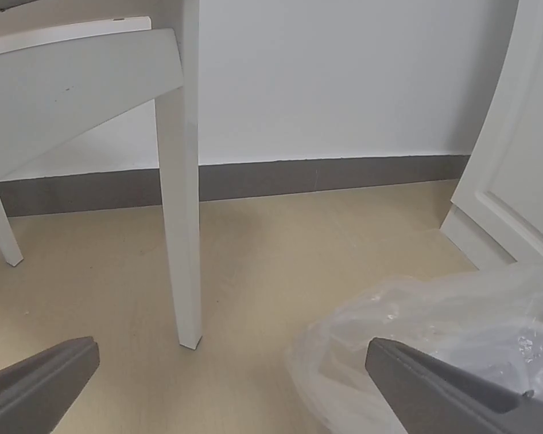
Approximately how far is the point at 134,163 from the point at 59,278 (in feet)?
0.884

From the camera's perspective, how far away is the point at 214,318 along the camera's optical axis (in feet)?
1.435

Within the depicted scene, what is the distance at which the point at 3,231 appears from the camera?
383 millimetres

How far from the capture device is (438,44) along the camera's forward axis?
614 millimetres

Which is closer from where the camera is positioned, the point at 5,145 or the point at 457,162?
the point at 5,145

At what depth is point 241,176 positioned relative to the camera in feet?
2.172

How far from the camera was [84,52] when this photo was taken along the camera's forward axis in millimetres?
96

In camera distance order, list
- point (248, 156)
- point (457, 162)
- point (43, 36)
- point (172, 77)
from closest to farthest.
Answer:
point (172, 77), point (43, 36), point (248, 156), point (457, 162)

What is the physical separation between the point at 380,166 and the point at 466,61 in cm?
38.1

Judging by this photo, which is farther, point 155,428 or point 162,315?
point 162,315

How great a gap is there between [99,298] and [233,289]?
222mm

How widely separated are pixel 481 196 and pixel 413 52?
35.8 centimetres

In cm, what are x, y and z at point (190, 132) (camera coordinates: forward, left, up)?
(21.3, 6.1, 6.4)

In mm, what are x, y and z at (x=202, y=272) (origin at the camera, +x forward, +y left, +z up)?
(507, 118, -98)

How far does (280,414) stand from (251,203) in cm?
45.5

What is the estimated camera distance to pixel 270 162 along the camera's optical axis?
667mm

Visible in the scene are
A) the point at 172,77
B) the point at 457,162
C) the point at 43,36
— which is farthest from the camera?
the point at 457,162

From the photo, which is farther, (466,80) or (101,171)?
(466,80)

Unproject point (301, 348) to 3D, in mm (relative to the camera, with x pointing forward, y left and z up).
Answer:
(418, -47, -192)

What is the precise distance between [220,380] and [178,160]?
29.8cm

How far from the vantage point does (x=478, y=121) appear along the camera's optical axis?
2.688ft

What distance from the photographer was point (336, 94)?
61.9 centimetres

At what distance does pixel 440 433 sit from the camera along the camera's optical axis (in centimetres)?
6.0
